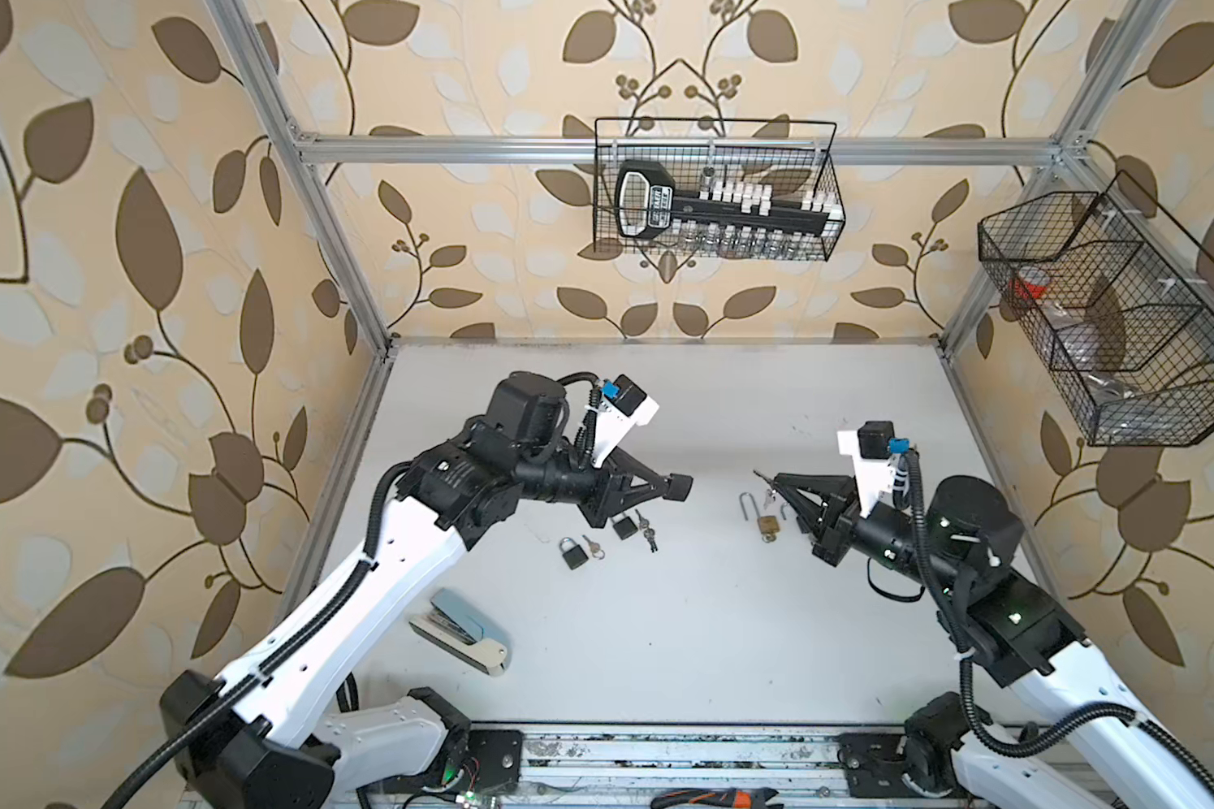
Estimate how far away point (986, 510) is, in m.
0.509
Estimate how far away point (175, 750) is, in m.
0.369
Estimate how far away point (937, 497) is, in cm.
52.3
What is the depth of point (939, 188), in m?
0.997
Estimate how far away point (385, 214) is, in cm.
104.7
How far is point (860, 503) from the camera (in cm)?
59.0
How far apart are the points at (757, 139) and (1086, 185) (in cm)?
47.9
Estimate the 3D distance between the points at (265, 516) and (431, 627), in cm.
30.8
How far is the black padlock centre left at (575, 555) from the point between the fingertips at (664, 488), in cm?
32.5
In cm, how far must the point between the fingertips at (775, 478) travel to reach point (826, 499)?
6.8
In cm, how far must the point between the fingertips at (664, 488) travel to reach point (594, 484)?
10.4
